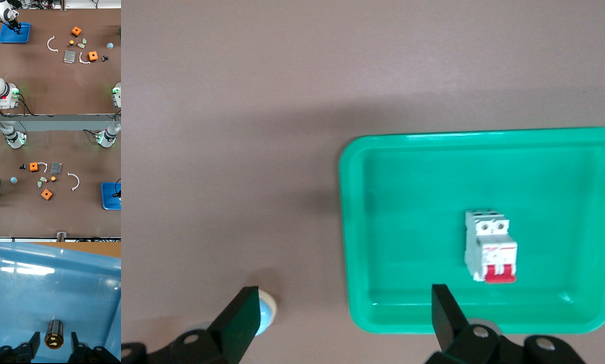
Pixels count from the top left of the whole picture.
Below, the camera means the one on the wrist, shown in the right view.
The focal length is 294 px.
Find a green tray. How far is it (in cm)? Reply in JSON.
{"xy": [348, 227], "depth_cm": 35.5}
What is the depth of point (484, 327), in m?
0.104
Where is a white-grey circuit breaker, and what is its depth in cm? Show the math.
Location: (489, 246)
Endpoints: (490, 211), (490, 283)
Span in the image = 283 − 211 = 72 px
Physical span ≈ 8.3 cm
Depth = focal length × physical span ÷ span in the image = 294 × 8.3 ÷ 72 = 33.9 cm
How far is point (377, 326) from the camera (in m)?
0.389
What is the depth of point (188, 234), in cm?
39.9
